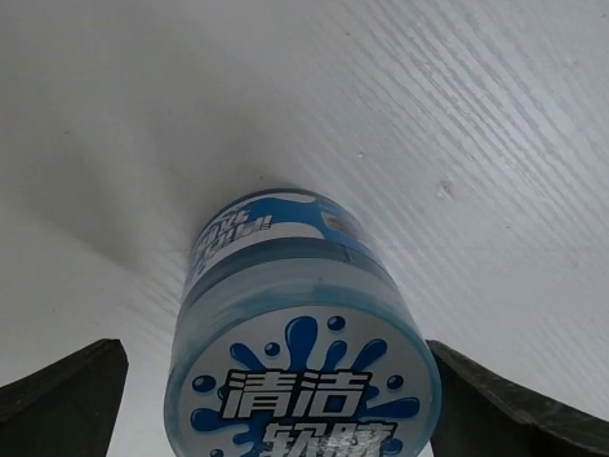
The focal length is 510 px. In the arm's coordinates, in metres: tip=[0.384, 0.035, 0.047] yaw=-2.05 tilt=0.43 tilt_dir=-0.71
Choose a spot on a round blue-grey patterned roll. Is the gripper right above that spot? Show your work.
Round blue-grey patterned roll: at (302, 404)
Going straight down, the gripper lands at: (268, 350)
Error right in the picture ≈ 0.005 m
Error up in the picture ≈ 0.012 m, after correcting for the viewing angle (in raw pixels, the point is below the landing spot)
Picture right, in the arm's axes = (cos(yaw), sin(yaw)) = (cos(-2.05), sin(-2.05)) = (-0.461, -0.887)
Picture up, in the arm's axes = (-sin(yaw), cos(yaw)) = (0.887, -0.461)
Move = error right × picture right + error up × picture up = 0.005 × (-0.461, -0.887) + 0.012 × (0.887, -0.461) = (0.008, -0.010) m
New position = tip + move = (0.384, 0.035) + (0.008, -0.010) = (0.392, 0.025) m
Length of the move = √(0.008² + (-0.010)²) = 0.013 m
Lined up (within 0.02 m)? 0.013 < 0.02, so yes
